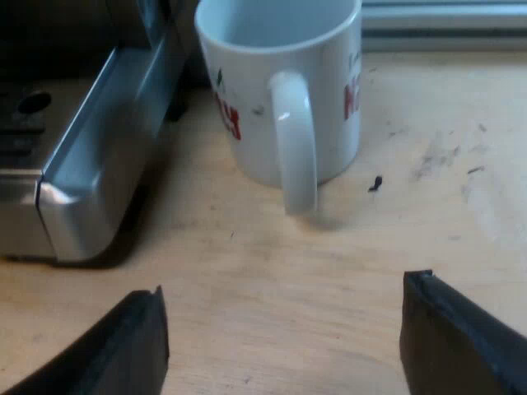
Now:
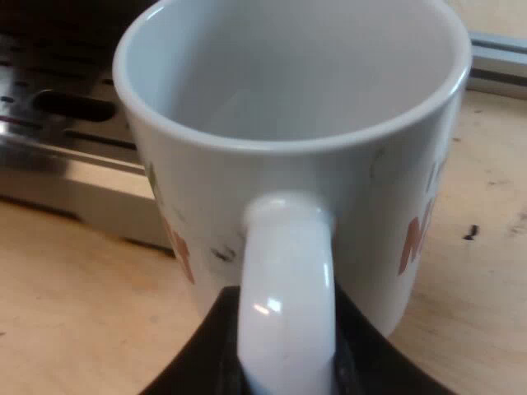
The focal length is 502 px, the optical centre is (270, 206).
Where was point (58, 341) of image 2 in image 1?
out of view
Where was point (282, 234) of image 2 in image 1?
moved
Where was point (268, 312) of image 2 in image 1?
moved
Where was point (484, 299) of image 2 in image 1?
[394, 244]
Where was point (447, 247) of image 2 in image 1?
[353, 201]
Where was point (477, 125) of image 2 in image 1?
[373, 82]
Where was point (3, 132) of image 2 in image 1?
out of view
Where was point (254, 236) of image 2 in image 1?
moved
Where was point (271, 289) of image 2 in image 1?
moved
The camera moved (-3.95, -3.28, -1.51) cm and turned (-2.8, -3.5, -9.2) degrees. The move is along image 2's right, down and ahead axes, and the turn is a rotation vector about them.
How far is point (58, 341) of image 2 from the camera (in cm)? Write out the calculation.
Same point in image 1: out of view, so can't triangulate
Depth by eye ~ 28.0 cm
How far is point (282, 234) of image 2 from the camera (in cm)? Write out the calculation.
Same point in image 1: it moved, so can't triangulate
Depth by eye ~ 9.6 cm
